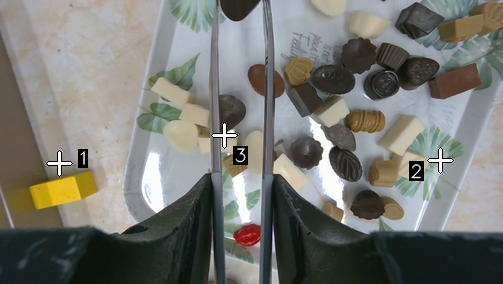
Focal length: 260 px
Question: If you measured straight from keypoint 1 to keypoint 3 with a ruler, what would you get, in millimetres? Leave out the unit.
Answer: 189

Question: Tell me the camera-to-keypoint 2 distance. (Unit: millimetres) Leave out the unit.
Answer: 245

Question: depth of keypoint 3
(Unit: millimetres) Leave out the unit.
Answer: 237

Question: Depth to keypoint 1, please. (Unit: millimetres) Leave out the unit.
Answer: 274

